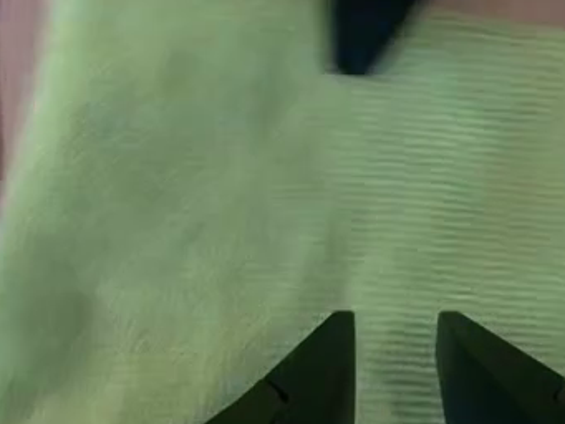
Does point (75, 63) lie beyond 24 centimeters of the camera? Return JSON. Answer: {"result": false}
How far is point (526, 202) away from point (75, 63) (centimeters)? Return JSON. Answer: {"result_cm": 12.2}
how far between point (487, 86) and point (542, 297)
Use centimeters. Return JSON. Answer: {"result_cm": 5.9}
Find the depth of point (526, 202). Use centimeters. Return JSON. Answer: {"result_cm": 13.8}
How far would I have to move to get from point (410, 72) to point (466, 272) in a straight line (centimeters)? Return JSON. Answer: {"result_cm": 5.7}
